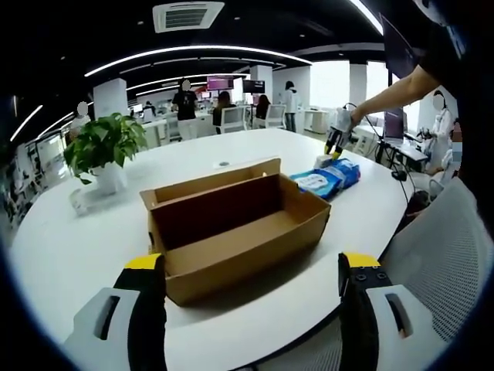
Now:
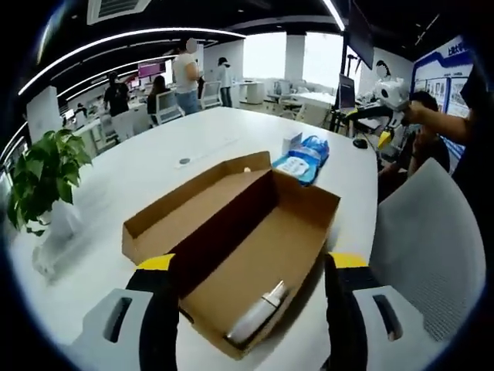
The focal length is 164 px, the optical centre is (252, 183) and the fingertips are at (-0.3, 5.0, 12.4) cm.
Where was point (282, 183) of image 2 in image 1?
[285, 188]
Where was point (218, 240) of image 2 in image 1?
[214, 216]
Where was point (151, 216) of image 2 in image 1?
[176, 192]
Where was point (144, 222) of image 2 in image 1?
[170, 195]
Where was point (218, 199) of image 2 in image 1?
[226, 186]
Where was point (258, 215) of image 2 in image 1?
[261, 211]
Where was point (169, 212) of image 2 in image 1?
[192, 193]
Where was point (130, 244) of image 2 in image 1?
[149, 199]
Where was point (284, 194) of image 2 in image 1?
[287, 198]
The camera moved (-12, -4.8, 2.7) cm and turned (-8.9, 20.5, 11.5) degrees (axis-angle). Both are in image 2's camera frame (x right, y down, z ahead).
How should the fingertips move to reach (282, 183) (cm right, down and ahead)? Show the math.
Same point in image 1: (285, 188)
Lens distortion: small
With the camera's turn undone = (285, 188) rotated by (8.9, -20.5, -11.5) degrees = (224, 162)
Shift in x = 224 − 282 = -58 px
Pixels from centre = 224 − 252 = -28 px
Depth = (focal length × move right − pixels from centre × move ahead) ÷ shift = (164 × (-12) − (-28) × 2.7) ÷ (-58) = (-1968 − (-75.6)) ÷ (-58) = -1892.4 ÷ (-58) = 32.6 cm
Right of the camera = (x − centre x) × depth ÷ focal length = (282 − 252) × 32.6 ÷ 164 = 6.0 cm
Down from the camera = (y − centre y) × depth ÷ focal length = (183 − 183) × 32.6 ÷ 164 = 0.0 cm
Offset = (right, down, depth) − fingertips = (6.0, 0.0, 32.6) − (-0.3, 5.0, 12.4) = (6.3, -5.0, 20.2) cm
Between the fingers? no
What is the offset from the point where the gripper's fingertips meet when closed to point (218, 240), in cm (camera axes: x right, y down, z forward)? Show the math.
Same point in image 1: (214, 216)
Lens distortion: small
With the camera's turn undone = (214, 216) rotated by (8.9, -20.5, -11.5) degrees = (152, 207)
Shift in x = 152 − 218 = -66 px
Pixels from centre = 152 − 252 = -100 px
Depth = (focal length × move right − pixels from centre × move ahead) ÷ shift = (164 × (-12) − (-100) × 2.7) ÷ (-66) = (-1968 − (-270)) ÷ (-66) = -1698 ÷ (-66) = 25.7 cm
Right of the camera ≈ -5.7 cm
Down from the camera ≈ 9.5 cm
Offset = (right, down, depth) − fingertips = (-5.7, 9.5, 25.7) − (-0.3, 5.0, 12.4) = (-5.4, 4.5, 13.3) cm
Between the fingers? no
